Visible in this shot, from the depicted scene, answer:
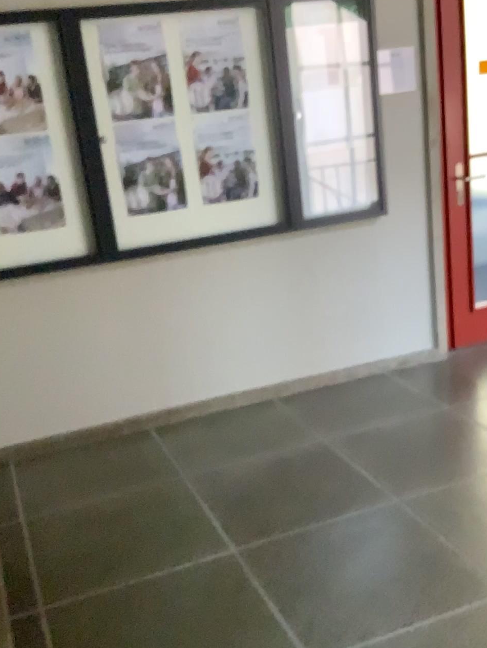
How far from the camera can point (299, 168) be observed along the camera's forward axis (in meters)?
4.20

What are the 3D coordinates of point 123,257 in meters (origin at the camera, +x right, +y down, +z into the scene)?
(-0.58, -0.32, 4.03)

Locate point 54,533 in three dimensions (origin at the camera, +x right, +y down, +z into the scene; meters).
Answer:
(-0.72, 0.80, 3.20)

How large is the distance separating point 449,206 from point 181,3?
6.00 feet

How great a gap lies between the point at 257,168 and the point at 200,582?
2.16 metres

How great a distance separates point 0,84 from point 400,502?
2.45 meters

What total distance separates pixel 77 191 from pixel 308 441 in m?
1.58

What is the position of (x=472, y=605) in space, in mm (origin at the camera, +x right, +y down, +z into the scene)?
(702, 864, 2487)

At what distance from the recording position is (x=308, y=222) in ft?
14.0

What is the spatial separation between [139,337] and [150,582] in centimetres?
158

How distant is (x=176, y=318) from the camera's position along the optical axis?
165 inches

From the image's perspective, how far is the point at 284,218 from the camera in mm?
4225

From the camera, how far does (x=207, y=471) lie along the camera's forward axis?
11.8ft

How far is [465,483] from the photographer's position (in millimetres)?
3236

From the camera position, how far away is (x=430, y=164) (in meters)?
4.48

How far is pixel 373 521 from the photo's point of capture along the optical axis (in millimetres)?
3036

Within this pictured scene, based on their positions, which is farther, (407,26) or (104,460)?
(407,26)

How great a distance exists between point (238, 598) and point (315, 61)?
2.67 m

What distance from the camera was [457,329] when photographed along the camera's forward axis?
4.78m
